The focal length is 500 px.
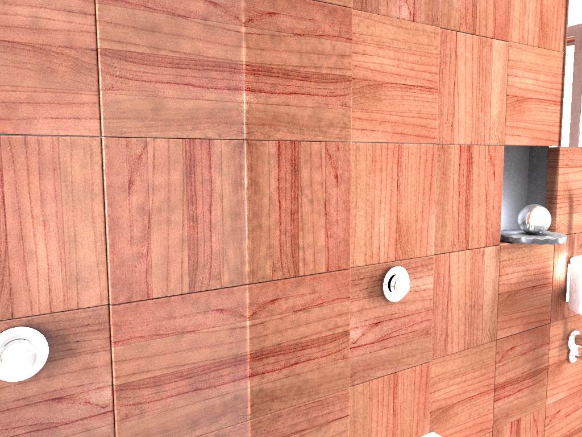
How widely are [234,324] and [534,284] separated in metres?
0.70

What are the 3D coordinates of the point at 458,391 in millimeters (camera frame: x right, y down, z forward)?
(214, 222, 645)

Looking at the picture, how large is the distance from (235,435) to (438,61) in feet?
2.97

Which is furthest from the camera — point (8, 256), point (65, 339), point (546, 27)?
point (65, 339)

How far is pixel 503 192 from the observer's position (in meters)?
0.57

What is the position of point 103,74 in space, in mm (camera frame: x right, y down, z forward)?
(-341, -261, 916)

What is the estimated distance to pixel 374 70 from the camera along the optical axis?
2.41 ft

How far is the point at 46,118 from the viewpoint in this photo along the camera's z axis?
2.88 feet

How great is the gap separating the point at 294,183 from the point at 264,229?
0.15 metres

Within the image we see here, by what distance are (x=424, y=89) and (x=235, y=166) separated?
51 cm

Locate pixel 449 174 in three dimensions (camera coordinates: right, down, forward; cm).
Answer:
(20, -5, 64)

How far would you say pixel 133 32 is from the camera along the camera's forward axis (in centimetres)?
94

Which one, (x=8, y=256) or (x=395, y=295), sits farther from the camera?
(x=8, y=256)

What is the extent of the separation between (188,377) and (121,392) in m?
0.14

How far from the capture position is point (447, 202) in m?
0.64

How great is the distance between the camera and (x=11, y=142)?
2.80 ft

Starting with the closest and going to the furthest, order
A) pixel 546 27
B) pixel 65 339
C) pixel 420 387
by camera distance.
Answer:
pixel 546 27 → pixel 420 387 → pixel 65 339

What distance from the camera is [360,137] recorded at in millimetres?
773

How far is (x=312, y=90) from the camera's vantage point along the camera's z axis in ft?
2.85

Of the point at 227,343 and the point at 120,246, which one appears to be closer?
the point at 120,246

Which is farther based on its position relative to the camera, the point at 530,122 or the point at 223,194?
the point at 223,194

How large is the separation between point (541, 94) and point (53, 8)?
0.79 m

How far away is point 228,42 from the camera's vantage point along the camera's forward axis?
104cm
